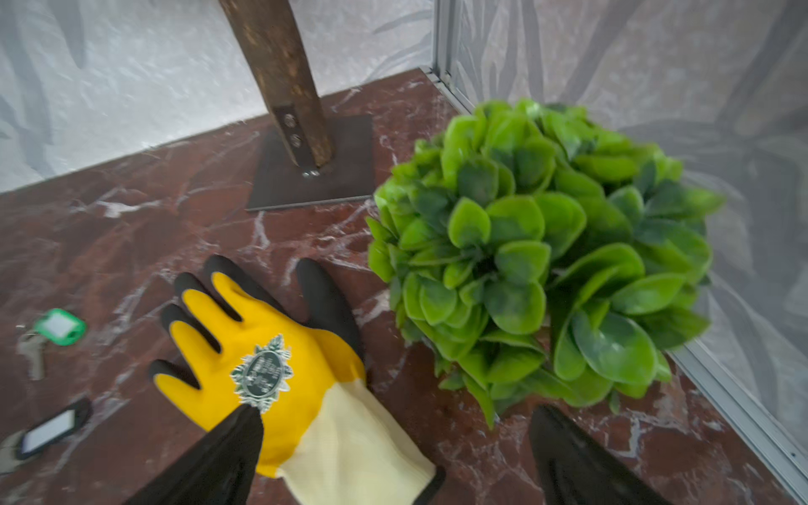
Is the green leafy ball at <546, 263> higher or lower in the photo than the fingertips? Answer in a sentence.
In the photo, the green leafy ball at <546, 263> appears higher than the fingertips.
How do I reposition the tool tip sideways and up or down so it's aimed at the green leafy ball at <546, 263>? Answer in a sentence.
Pointing the fingers straight at the green leafy ball at <546, 263> calls for a shift of 5.0 cm to the right and 4.3 cm up.
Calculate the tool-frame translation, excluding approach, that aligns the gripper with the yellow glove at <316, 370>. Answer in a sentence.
To center the yellow glove at <316, 370> on the tool axis, the gripper moves 5.3 cm to the left and 5.9 cm down.
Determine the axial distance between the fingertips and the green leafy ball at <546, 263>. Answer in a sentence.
Only counting the approach direction, the green leafy ball at <546, 263> is forward of the fingertip plane by 2.1 cm.
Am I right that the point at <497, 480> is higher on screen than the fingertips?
No.
